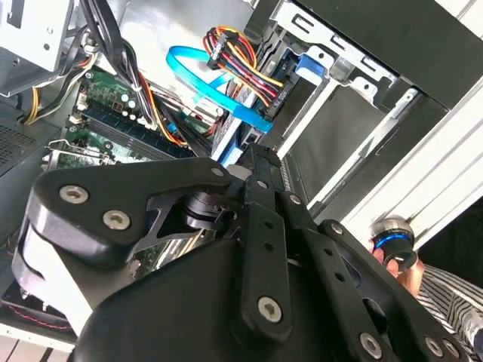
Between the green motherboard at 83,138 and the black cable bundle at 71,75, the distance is 7.6 cm.
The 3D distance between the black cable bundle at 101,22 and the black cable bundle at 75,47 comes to 6.0 cm.
